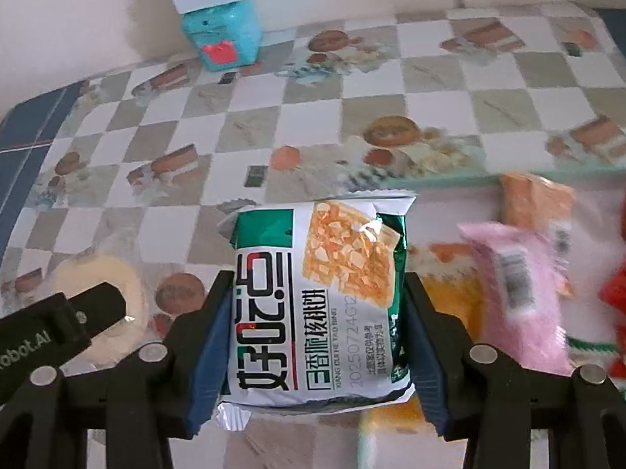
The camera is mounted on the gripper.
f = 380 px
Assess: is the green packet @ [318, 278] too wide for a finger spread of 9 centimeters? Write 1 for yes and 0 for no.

0

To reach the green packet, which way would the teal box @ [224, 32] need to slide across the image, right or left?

right

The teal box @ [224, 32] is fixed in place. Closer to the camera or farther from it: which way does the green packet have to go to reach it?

farther

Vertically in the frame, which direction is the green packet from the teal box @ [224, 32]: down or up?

down

